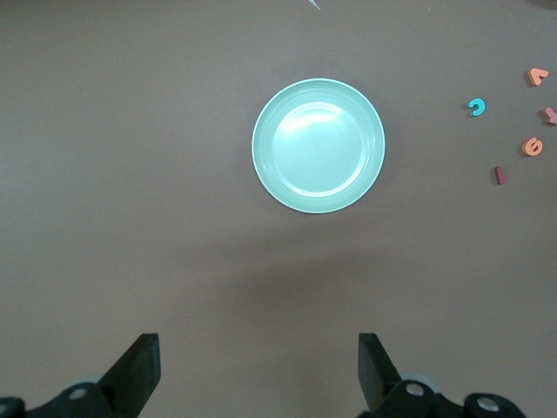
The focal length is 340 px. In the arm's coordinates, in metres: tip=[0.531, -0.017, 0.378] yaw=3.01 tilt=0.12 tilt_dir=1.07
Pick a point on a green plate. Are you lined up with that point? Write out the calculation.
Green plate: at (318, 144)
Where the gripper would land: (284, 205)
Error right in the picture ≈ 0.052 m
Error up in the picture ≈ 0.095 m
Picture right, in the arm's axes = (cos(yaw), sin(yaw)) = (cos(3.01), sin(3.01)) = (-0.991, 0.131)
Picture up, in the arm's axes = (-sin(yaw), cos(yaw)) = (-0.131, -0.991)
Move = error right · picture right + error up · picture up = 0.052 · (-0.991, 0.131) + 0.095 · (-0.131, -0.991) = (-0.064, -0.087) m
Target = tip + move = (0.531, -0.017) + (-0.064, -0.087) = (0.467, -0.104) m
Length of the move = √((-0.064)² + (-0.087)²) = 0.108 m
Lined up (within 0.02 m)? 0.108 ≥ 0.02, so no
